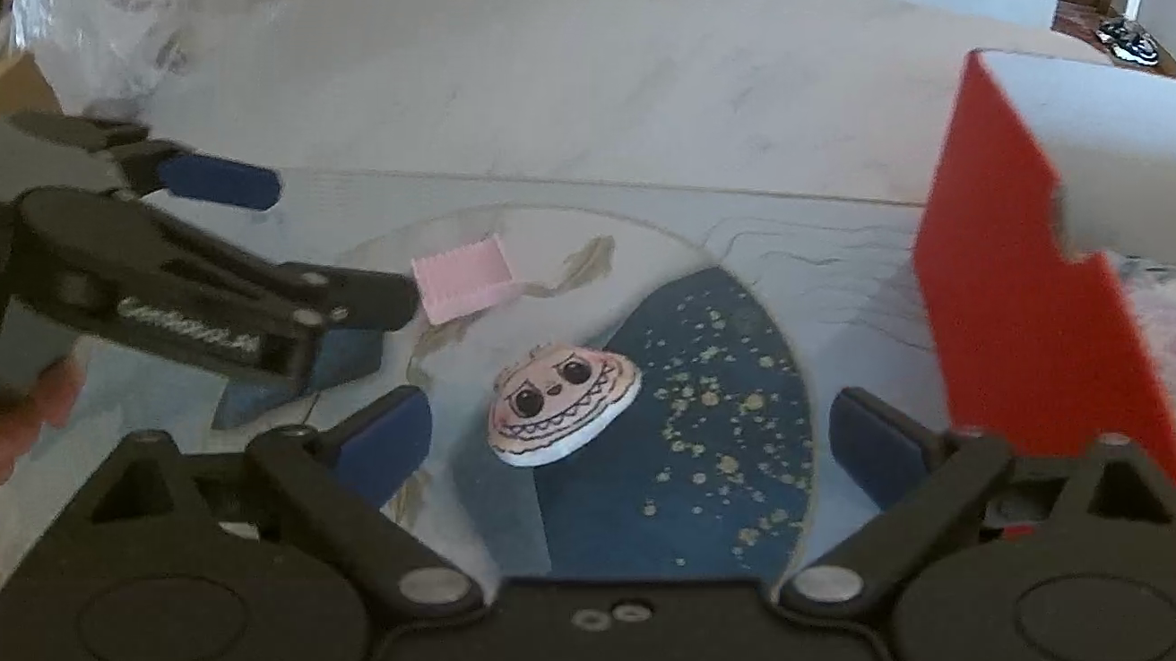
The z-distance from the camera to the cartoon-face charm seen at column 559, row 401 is 21 cm.
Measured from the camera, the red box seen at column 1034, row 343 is 17 cm away.
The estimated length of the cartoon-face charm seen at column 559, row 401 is 6 cm.
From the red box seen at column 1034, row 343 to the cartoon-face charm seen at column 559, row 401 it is 15 cm.
